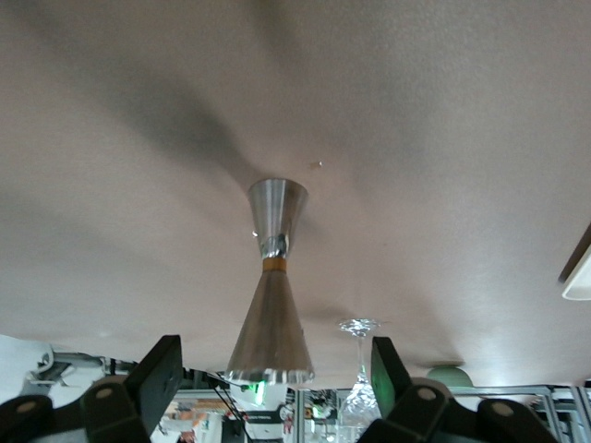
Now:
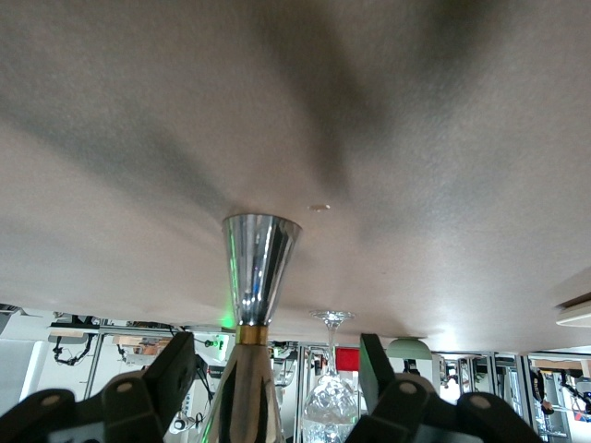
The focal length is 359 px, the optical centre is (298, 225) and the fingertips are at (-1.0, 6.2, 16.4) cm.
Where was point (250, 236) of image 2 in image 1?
[269, 203]
